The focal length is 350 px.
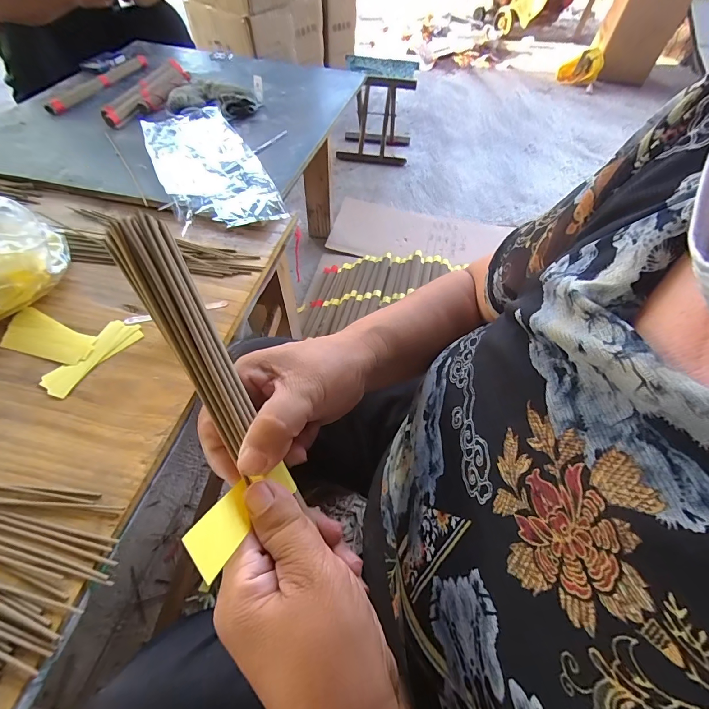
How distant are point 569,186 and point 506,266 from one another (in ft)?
4.994

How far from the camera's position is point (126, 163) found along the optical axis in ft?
2.186

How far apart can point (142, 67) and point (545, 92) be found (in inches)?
81.29

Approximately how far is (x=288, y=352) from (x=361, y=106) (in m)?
1.588

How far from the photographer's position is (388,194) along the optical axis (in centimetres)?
137.8

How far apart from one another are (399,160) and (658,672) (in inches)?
66.29

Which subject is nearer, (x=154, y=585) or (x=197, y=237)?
(x=197, y=237)

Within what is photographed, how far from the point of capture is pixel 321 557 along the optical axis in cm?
15.2

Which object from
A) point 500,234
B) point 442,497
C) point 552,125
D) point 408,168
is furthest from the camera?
point 552,125

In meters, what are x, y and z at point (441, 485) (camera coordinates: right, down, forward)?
(0.049, 0.074, 0.200)

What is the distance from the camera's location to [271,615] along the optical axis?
0.452 ft

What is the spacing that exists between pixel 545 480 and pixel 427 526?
8.0 centimetres

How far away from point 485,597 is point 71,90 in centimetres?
121.6

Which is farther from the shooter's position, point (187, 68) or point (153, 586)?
point (187, 68)

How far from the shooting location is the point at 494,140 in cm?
164.9

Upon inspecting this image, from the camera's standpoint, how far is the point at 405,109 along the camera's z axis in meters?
1.779

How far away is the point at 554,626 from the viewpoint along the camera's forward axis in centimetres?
12.4

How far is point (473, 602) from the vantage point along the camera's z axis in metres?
0.157

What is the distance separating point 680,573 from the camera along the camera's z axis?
3.88 inches

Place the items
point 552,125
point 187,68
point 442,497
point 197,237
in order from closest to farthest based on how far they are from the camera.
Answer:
1. point 442,497
2. point 197,237
3. point 187,68
4. point 552,125

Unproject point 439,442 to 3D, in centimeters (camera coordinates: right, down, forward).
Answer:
(5.2, 5.3, 21.5)

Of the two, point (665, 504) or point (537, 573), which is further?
point (537, 573)

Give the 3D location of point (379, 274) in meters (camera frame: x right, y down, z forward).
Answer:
(0.068, -0.214, 0.947)
